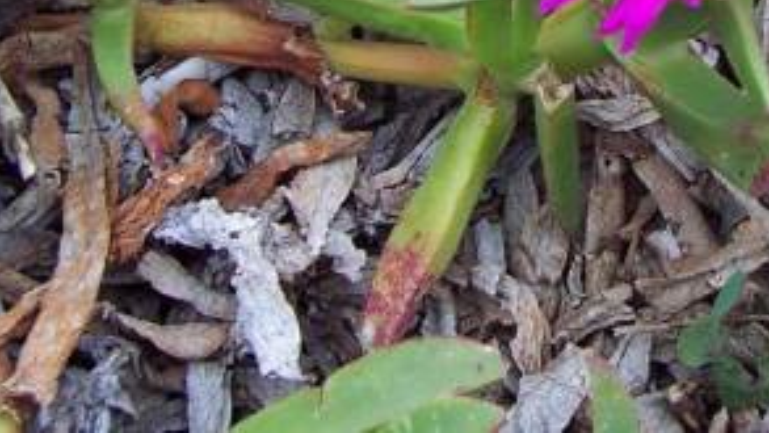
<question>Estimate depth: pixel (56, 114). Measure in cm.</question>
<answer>About 44.3 centimeters.</answer>
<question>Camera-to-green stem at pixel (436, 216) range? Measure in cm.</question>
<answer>About 42.2 centimeters.</answer>
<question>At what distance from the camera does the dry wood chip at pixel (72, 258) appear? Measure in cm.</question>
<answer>About 42.4 centimeters.</answer>
